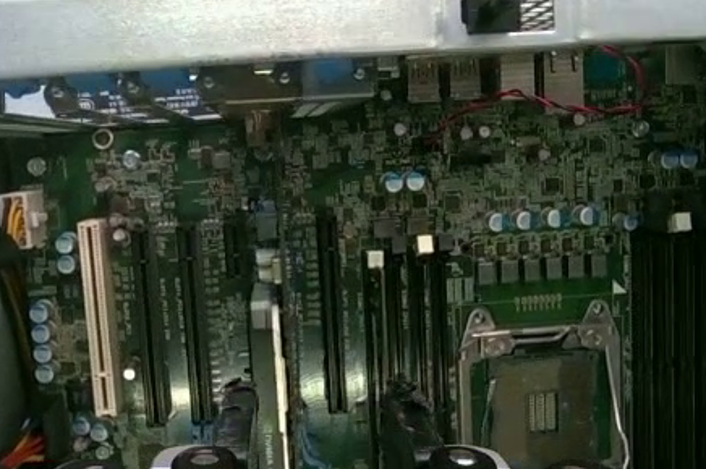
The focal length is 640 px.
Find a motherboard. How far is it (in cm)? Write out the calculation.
Pixel: (416, 245)
Opposite edges: (35, 359), (632, 289)
Span in pixels = √((632 - 35)² + (359 - 289)²) = 601 px
True span ≈ 27.2 cm
Distance = focal length · true span / span in pixels = 640 · 27.2 / 601 = 29.0 cm
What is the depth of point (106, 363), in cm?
27.5
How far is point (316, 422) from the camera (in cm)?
29.3
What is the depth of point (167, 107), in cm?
19.8
